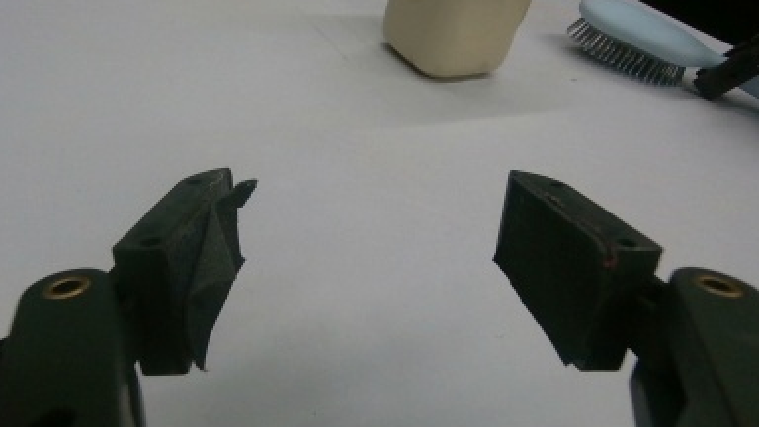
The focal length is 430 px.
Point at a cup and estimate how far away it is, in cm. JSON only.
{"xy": [453, 28], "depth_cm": 28.5}
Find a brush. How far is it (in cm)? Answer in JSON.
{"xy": [637, 40], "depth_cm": 37.0}
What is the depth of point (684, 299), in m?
0.066
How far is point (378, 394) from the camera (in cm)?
14.2
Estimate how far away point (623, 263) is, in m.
0.074
